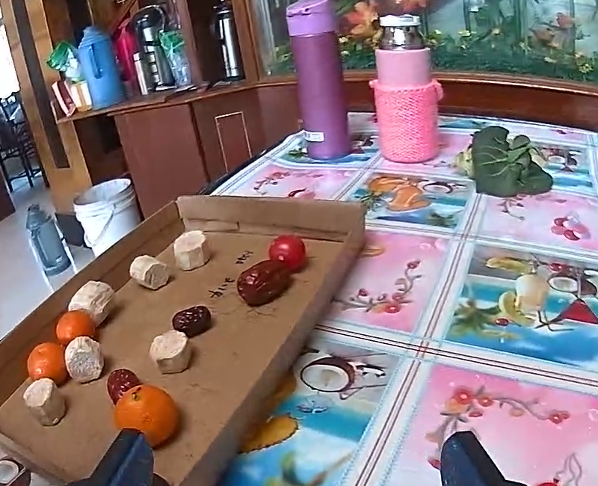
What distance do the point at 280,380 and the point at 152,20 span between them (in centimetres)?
190.4

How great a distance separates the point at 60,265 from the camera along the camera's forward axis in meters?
2.153

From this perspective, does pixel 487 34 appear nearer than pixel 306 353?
No

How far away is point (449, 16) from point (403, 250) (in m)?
1.220

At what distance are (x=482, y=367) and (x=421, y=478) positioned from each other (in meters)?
0.088

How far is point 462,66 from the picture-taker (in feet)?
4.288

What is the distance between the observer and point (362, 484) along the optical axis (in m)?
0.197

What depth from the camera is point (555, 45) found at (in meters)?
1.154

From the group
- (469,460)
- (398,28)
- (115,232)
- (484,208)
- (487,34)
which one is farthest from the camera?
(115,232)

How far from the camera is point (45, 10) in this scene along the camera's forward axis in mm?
1714

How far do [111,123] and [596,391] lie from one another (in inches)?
92.20

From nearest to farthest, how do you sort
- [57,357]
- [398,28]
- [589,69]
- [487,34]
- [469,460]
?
1. [469,460]
2. [57,357]
3. [398,28]
4. [589,69]
5. [487,34]

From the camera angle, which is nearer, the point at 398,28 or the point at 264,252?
the point at 264,252

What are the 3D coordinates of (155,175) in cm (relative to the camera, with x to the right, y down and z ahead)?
(-57.6, -28.5, 179.1)

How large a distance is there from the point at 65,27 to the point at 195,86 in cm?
85.9

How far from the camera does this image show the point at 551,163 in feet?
1.745

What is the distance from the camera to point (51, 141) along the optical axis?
2113 mm

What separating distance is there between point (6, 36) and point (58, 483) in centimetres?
254.1

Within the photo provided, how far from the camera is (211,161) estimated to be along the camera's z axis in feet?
5.497

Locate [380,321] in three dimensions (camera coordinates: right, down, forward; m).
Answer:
(0.056, 0.053, 0.309)

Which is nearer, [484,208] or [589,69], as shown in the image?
[484,208]

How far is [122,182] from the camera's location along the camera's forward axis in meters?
2.071

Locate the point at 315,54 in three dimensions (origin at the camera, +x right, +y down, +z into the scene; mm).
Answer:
(22, -245, 558)
